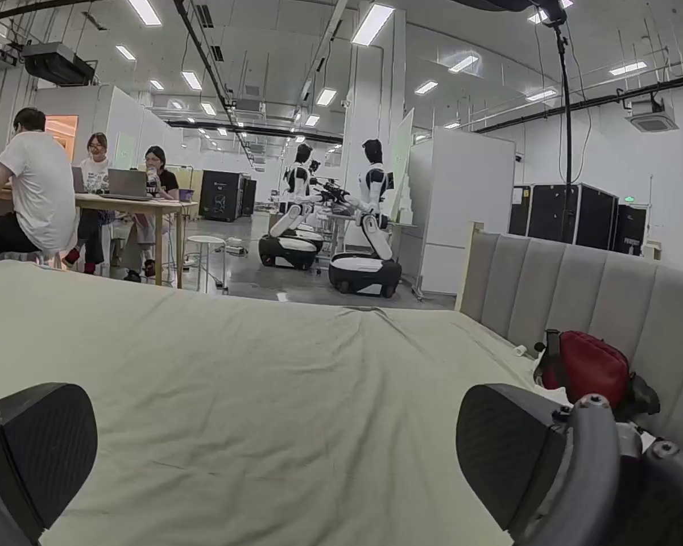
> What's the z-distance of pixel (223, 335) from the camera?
81.4 cm
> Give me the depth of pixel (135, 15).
467.7 cm
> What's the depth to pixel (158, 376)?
56.0 cm
